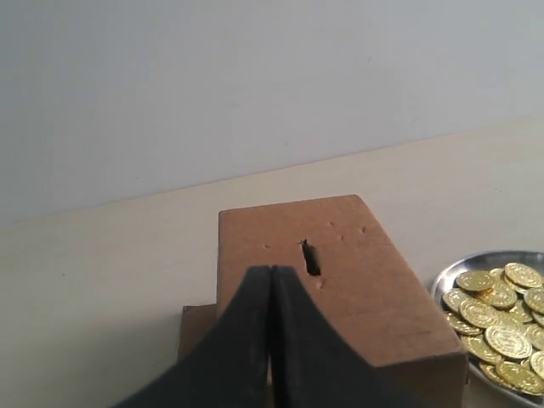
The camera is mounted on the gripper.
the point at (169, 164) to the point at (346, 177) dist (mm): 279
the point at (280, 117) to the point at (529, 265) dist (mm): 398
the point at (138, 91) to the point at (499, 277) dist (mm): 501
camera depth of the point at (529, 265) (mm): 425
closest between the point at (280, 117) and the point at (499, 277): point at (499, 277)
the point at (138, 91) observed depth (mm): 596
